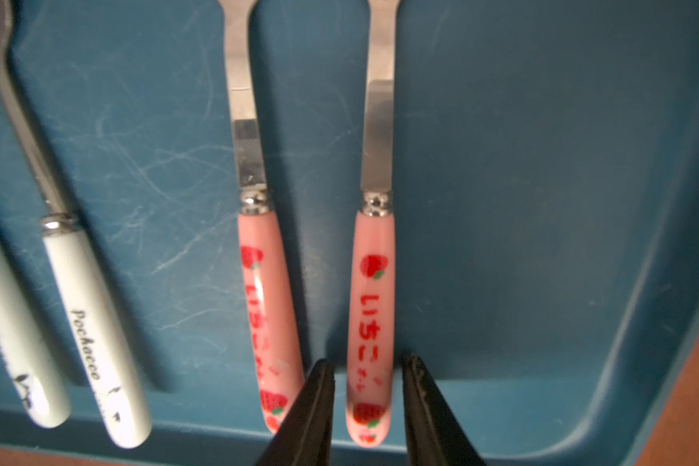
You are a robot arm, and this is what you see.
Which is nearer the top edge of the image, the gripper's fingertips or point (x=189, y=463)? The gripper's fingertips are closer to the top edge than point (x=189, y=463).
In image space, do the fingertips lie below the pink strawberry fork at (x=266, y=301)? Yes.
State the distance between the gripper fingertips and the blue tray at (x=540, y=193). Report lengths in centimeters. The separation between the fingertips and the blue tray at (x=540, y=193) measures 7.7 centimetres.
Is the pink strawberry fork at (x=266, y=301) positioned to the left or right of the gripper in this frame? To bring the tool in line with the pink strawberry fork at (x=266, y=301), nudge it left.
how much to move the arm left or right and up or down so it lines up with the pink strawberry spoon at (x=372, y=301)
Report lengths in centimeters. The sideways and vertical offset from the gripper's axis to the pink strawberry spoon at (x=372, y=301) is 0.1 centimetres to the left and 3.4 centimetres up.
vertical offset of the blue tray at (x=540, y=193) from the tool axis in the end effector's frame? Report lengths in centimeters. The up/down offset of the blue tray at (x=540, y=193) from the tool axis, in the gripper's own frame, is 6.1 centimetres up.
